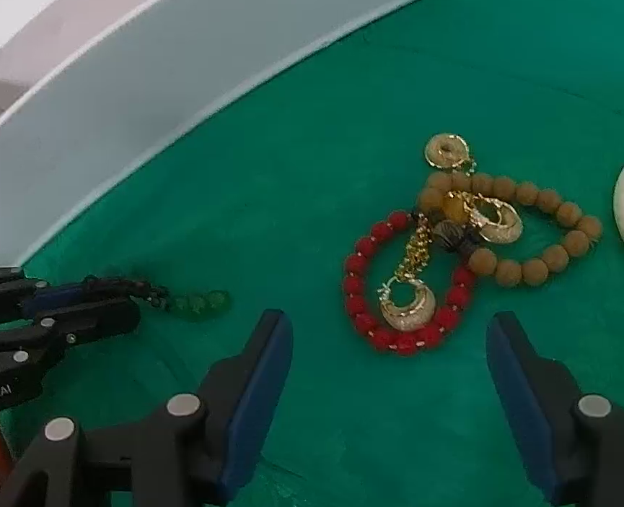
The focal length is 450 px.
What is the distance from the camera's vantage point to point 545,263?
0.14 meters

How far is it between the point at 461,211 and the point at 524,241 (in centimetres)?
2.7

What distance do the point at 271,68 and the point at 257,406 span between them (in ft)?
0.76

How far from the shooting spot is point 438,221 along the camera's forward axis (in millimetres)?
161

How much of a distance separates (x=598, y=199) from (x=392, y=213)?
0.09m

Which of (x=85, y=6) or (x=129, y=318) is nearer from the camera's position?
(x=129, y=318)

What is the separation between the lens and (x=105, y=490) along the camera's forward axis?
7.5 cm

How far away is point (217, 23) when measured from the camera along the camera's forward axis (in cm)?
24.0

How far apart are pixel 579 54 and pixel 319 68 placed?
0.16 m

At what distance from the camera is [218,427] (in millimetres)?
84

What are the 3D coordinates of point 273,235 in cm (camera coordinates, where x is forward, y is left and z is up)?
(19.0, 1.6, 0.8)

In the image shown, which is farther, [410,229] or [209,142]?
[209,142]

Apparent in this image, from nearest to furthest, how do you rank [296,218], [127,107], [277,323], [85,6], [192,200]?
[277,323]
[296,218]
[192,200]
[127,107]
[85,6]

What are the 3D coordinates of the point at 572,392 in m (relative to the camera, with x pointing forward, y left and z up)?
(0.071, -0.048, -0.028)

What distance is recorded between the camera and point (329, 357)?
150 millimetres

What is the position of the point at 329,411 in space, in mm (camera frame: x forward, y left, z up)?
(139, -4, -52)

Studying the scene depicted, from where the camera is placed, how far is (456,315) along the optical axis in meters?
0.14

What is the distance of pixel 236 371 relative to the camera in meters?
0.10

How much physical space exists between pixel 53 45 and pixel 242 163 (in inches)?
15.38

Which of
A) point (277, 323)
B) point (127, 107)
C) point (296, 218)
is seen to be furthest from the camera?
point (127, 107)

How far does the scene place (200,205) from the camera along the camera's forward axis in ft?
0.71

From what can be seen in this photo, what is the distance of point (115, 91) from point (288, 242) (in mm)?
157

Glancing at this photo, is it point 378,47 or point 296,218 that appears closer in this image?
point 296,218
